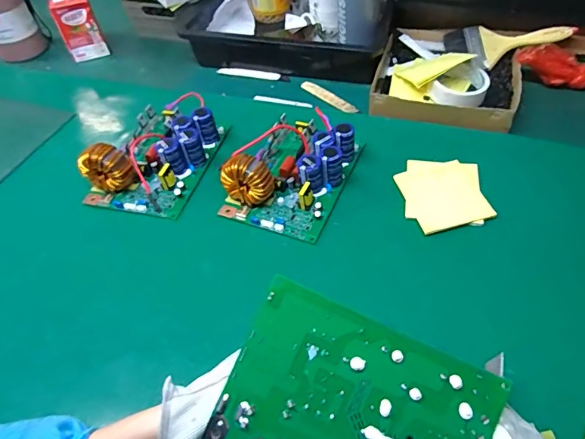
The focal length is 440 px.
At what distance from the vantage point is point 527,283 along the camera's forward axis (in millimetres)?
471

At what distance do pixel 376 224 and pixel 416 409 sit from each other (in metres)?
0.252

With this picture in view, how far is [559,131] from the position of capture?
24.67 inches

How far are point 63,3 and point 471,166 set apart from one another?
78.9 cm

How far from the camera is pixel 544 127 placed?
0.634 meters

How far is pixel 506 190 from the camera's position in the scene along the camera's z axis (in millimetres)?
546

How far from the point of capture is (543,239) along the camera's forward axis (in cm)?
50.0

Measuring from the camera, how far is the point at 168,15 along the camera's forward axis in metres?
0.881

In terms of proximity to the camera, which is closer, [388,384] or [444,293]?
[388,384]

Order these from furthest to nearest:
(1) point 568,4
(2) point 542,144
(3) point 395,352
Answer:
(1) point 568,4 > (2) point 542,144 > (3) point 395,352

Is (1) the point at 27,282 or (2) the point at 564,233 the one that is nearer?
(2) the point at 564,233

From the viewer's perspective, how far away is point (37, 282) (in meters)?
0.565

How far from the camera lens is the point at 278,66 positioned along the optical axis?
2.589 feet

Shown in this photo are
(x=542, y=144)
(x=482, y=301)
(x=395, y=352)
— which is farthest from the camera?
(x=542, y=144)

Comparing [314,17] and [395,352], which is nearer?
[395,352]

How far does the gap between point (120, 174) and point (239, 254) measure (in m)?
0.199

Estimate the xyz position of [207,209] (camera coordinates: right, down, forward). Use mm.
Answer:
(-109, -14, 587)

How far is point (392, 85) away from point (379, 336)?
500mm

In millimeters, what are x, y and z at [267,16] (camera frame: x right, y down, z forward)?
(-50, -433, 917)

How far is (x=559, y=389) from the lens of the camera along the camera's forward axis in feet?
1.314

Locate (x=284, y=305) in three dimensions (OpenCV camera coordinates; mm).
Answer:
(-5, 66, 342)

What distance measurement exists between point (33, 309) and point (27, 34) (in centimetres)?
63.9

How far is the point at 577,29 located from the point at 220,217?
2.185 ft
